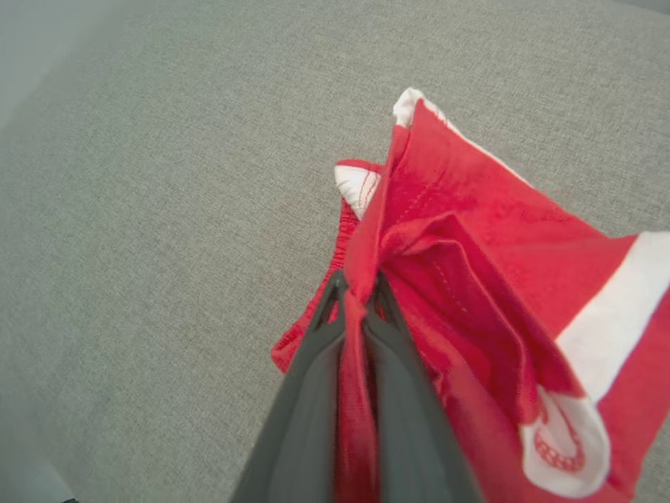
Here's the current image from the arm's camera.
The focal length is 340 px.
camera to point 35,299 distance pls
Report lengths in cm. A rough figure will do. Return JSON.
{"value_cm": 26}
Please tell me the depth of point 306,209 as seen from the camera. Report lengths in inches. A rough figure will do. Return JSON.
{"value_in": 8}
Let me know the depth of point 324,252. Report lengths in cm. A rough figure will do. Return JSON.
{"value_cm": 20}
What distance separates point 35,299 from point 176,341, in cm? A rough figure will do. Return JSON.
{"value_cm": 14}
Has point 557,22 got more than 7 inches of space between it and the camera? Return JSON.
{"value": true}
